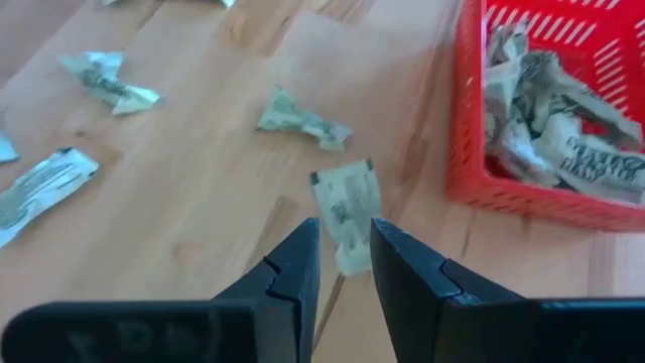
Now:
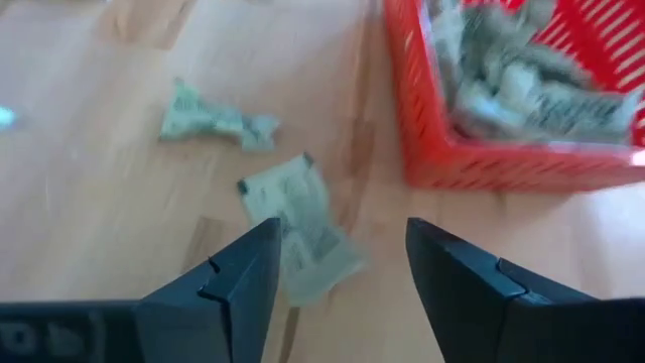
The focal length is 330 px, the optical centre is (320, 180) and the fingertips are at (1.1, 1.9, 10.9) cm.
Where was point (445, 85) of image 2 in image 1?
[495, 120]
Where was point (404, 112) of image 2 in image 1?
[455, 138]
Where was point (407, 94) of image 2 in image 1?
[461, 123]
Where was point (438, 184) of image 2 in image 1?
[472, 203]
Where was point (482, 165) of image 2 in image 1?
[508, 196]
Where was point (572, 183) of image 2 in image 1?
[593, 222]
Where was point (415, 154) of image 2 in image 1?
[457, 176]
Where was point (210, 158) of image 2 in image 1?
[293, 151]
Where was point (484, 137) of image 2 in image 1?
[518, 172]
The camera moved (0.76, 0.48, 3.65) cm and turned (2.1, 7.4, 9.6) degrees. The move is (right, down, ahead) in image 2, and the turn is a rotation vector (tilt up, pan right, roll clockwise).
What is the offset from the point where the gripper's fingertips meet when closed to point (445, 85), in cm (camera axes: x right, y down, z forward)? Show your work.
Same point in image 1: (495, 120)
Lens distortion: small
Without the rotation = (495, 120) rotated by (-2.1, -7.4, -9.6) degrees = (432, 112)
Parallax in y = 112 − 85 = 27 px
Pixels from centre = 112 − 180 = -68 px
Depth = (focal length × move down − pixels from centre × move ahead) / parallax = (330 × 0.48 − (-68) × 3.65) / 27 = (158.4 − (-248.2)) / 27 = 406.6 / 27 = 15.1 cm
Right of the camera = (x − centre x) × depth / focal length = (445 − 320) × 15.1 / 330 = 5.7 cm
Down from the camera = (y − centre y) × depth / focal length = (85 − 180) × 15.1 / 330 = -4.3 cm
From the fingertips = (right, down, depth) − fingertips = (5.7, -4.3, 15.1) − (1.1, 1.9, 10.9) = (4.6, -6.2, 4.2) cm
Between the fingers? no
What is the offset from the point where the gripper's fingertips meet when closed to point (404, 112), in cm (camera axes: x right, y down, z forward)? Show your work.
Same point in image 1: (455, 138)
Lens distortion: small
Without the rotation = (455, 138) rotated by (-2.1, -7.4, -9.6) degrees = (400, 134)
Parallax in y = 134 − 112 = 22 px
Pixels from centre = 134 − 180 = -46 px
Depth = (focal length × move down − pixels from centre × move ahead) / parallax = (330 × 0.48 − (-46) × 3.65) / 22 = (158.4 − (-167.9)) / 22 = 326.3 / 22 = 14.8 cm
Right of the camera = (x − centre x) × depth / focal length = (404 − 320) × 14.8 / 330 = 3.8 cm
Down from the camera = (y − centre y) × depth / focal length = (112 − 180) × 14.8 / 330 = -3.0 cm
From the fingertips = (right, down, depth) − fingertips = (3.8, -3.0, 14.8) − (1.1, 1.9, 10.9) = (2.7, -4.9, 3.9) cm
Between the fingers? no
